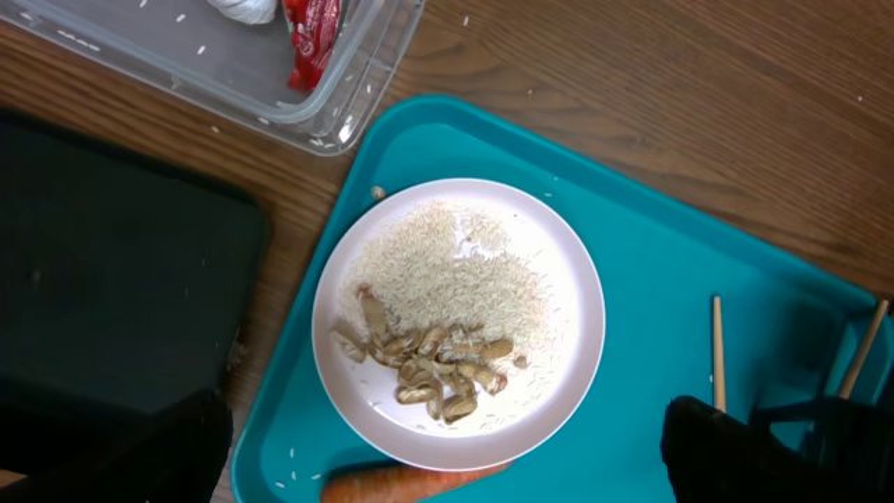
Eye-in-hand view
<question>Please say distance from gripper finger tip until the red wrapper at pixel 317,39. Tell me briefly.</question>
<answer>Something like 23.1 cm.</answer>
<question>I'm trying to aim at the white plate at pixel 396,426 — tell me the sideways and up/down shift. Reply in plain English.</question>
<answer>3.4 cm to the left and 16.0 cm down in the tool frame.</answer>
